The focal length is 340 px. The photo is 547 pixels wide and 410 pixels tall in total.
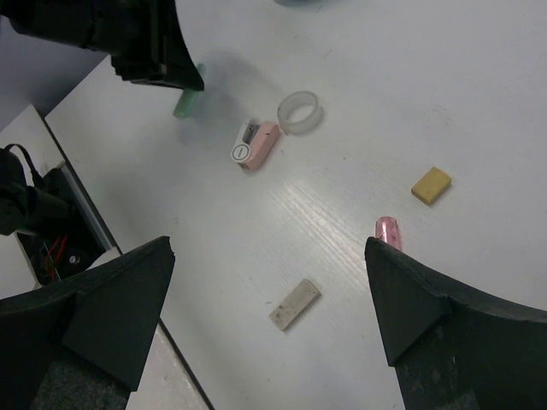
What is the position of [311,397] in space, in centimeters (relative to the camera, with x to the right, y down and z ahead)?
(2.8, 17.9, 30.5)

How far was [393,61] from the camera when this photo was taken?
40.3 centimetres

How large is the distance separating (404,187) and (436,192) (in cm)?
3.3

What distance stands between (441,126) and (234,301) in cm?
29.0

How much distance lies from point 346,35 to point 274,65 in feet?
0.339

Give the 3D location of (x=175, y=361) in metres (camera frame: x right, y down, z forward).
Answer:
(-0.114, 0.172, 0.359)

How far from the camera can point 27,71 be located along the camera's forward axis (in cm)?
59.6

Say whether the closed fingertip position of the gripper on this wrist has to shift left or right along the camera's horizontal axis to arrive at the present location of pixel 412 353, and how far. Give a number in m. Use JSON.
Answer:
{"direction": "right", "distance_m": 0.044}

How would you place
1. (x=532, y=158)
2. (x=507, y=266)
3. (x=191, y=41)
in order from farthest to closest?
(x=191, y=41) > (x=532, y=158) > (x=507, y=266)

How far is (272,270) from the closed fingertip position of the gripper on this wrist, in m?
0.219

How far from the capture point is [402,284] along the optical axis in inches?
4.06

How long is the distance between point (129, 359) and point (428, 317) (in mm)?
93

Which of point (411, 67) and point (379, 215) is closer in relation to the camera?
point (379, 215)

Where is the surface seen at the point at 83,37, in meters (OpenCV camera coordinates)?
(-0.180, -0.151, 0.302)

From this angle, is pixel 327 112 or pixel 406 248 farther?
pixel 327 112

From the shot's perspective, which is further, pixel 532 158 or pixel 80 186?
pixel 80 186

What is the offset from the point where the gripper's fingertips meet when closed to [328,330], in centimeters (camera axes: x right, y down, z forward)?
(5.1, 10.3, 17.1)

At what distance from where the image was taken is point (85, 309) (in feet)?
0.274

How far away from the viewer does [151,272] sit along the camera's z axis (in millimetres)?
126

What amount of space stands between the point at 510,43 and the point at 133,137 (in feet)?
1.658

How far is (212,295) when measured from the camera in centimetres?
37.5

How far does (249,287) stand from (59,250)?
298mm

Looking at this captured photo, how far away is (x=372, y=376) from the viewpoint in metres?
0.294

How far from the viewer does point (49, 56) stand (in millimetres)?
602

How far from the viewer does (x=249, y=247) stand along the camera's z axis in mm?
381

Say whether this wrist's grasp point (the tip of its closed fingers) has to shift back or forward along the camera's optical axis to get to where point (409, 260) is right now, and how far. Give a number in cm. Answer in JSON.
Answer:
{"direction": "back", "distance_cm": 3.5}

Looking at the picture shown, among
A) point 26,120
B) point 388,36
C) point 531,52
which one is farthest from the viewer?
point 26,120
